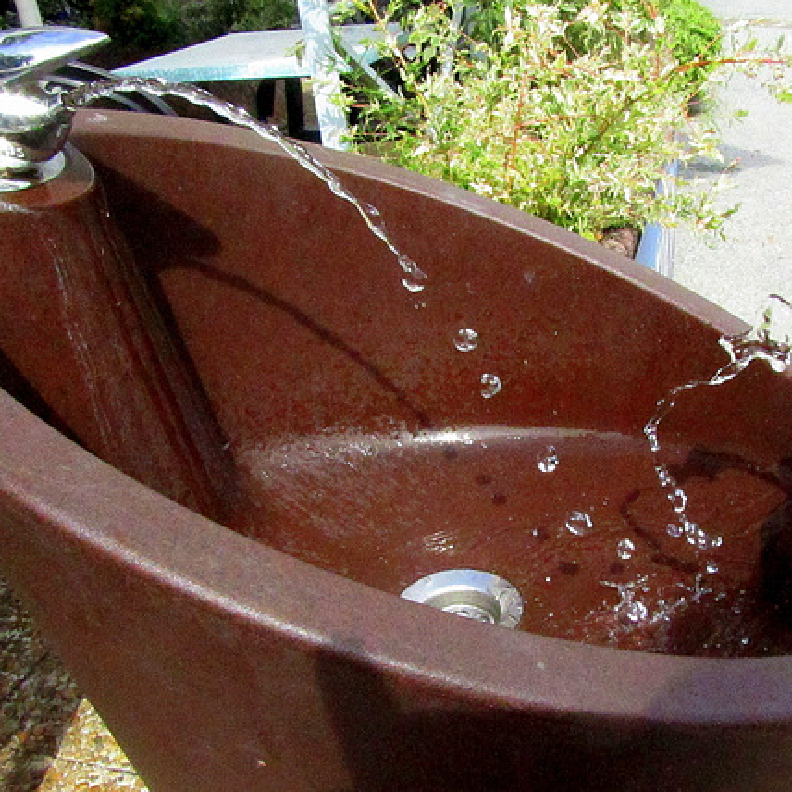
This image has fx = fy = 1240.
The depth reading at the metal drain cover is 80 cm.
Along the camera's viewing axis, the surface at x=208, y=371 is 88 cm out.
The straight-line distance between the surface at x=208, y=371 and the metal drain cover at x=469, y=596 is 25 cm.
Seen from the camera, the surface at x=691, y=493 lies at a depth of 82 cm.
